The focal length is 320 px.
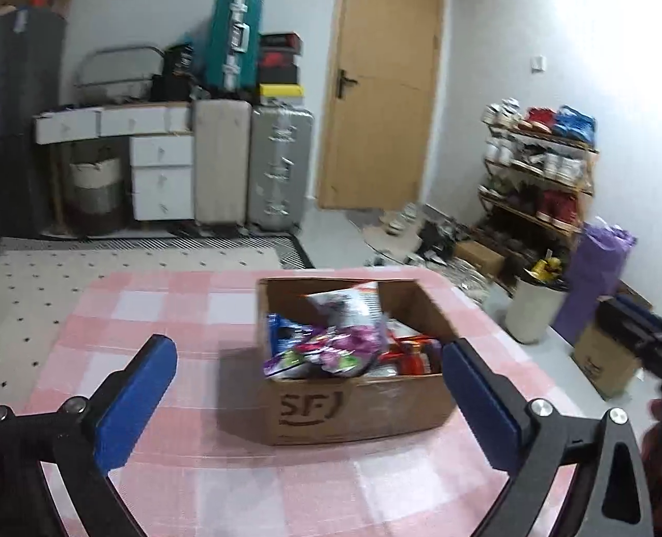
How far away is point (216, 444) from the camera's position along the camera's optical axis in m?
0.284

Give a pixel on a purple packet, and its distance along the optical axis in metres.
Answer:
(333, 353), 0.278 metres

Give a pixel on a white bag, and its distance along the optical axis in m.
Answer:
(351, 307), 0.335 m

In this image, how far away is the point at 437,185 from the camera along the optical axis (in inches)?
129.20

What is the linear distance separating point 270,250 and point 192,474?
183.6cm

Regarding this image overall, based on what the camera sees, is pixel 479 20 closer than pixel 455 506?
No

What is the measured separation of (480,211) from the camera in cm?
271.2

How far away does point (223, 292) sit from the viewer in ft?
1.809

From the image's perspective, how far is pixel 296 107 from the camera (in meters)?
1.944

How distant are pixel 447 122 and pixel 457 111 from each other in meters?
0.203

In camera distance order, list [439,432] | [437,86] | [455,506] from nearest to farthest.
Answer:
[455,506] → [439,432] → [437,86]

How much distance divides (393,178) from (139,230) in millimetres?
2385

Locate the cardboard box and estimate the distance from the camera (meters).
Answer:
[360, 384], 0.273 meters

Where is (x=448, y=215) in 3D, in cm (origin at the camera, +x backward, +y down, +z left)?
(-313.6, -53.0, -121.3)

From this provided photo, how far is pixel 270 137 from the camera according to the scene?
6.137 feet

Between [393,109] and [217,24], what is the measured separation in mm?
1798

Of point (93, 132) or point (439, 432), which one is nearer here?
point (439, 432)

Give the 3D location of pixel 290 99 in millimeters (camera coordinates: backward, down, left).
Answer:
(-1941, -1138, 261)

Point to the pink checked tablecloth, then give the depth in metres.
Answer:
(265, 506), 0.231 metres

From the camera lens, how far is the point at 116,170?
1738mm

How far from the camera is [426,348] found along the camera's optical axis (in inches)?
13.89
